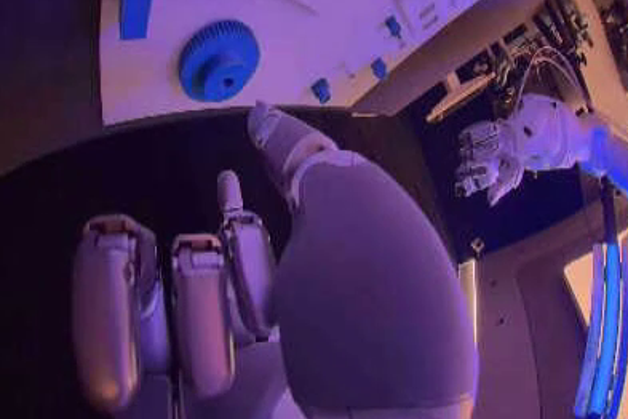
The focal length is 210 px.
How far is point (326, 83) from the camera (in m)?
0.245
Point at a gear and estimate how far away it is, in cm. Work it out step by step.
Location: (219, 59)
Edges: (218, 23), (218, 101)
Apparent span = 101 - 23 = 78 px
Real span ~ 4.7 cm
Distance from the camera = focal length * real span / apparent span = 210 * 4.7 / 78 = 12.7 cm
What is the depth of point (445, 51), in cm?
32.1
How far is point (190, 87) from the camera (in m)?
0.131
